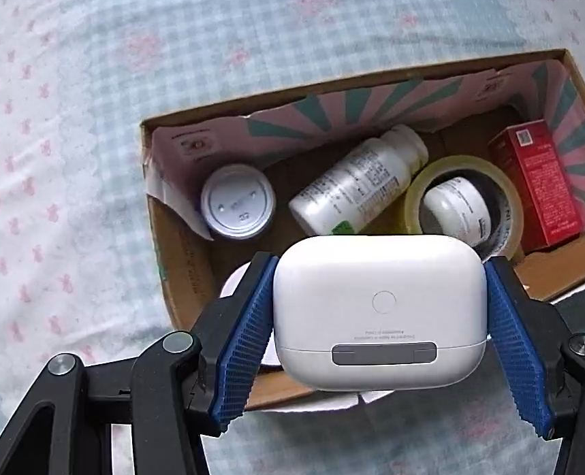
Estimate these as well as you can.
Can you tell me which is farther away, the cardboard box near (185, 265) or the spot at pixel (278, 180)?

spot at pixel (278, 180)

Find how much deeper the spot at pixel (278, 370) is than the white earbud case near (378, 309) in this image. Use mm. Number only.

159

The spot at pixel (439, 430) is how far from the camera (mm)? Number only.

299

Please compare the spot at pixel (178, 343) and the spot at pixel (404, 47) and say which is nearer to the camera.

spot at pixel (178, 343)

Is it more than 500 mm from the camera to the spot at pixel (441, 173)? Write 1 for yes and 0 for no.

0

